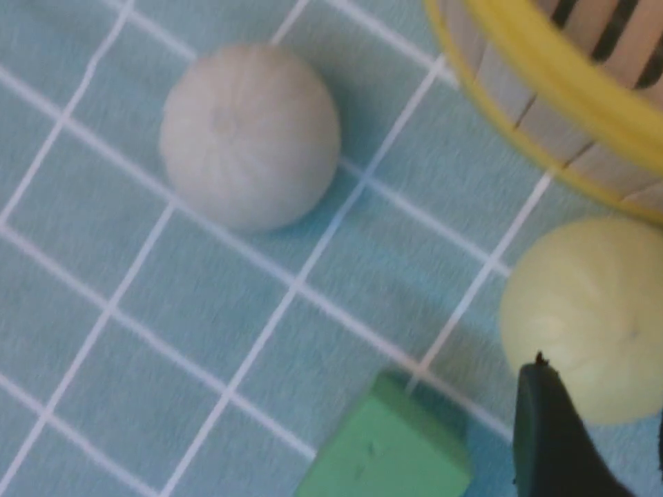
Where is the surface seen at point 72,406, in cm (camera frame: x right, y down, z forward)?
(-8.7, 5.3, 21.5)

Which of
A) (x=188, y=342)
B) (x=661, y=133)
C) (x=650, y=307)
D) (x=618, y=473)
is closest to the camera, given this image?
(x=661, y=133)

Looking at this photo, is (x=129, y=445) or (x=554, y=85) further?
(x=129, y=445)

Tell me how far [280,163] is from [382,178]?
0.136 ft

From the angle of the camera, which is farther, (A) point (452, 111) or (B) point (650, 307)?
(A) point (452, 111)

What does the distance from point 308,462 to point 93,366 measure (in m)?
0.08

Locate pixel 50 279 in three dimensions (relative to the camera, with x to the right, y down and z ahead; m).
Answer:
(-0.095, 0.010, 0.218)

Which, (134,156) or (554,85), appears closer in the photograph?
(554,85)

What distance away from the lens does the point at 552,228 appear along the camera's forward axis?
7.56 inches

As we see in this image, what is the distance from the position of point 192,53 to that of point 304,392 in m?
0.12

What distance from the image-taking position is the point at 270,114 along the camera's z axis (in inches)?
6.70

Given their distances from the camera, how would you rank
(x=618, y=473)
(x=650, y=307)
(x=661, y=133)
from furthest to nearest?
(x=618, y=473) → (x=650, y=307) → (x=661, y=133)

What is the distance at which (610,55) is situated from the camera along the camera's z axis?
168mm

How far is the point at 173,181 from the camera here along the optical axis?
18.3 cm

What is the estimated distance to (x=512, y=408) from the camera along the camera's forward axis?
0.632 feet

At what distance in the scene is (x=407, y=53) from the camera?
0.20 metres

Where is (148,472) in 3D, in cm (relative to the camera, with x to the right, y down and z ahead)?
(-6.0, 7.4, 21.0)

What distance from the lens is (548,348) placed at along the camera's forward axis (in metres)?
0.16

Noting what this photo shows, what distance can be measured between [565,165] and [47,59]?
0.570 ft

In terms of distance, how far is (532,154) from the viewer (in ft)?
0.60

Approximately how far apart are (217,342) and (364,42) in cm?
10.8

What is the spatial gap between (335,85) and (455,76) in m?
0.04

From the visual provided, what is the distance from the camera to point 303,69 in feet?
0.60
